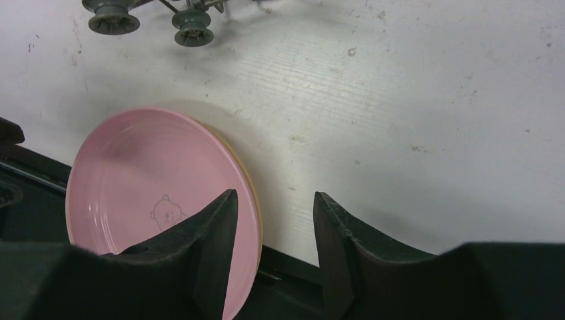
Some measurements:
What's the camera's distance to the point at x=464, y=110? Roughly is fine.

About 209 mm.

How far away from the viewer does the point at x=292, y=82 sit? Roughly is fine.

Maybe 239 mm.

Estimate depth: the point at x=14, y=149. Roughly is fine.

The camera is 326 mm from the point at x=14, y=149.

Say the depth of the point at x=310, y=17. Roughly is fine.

It's 232 mm away.

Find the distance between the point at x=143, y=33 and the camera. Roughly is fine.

The camera is 272 mm from the point at x=143, y=33.

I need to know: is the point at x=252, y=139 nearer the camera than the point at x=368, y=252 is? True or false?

false

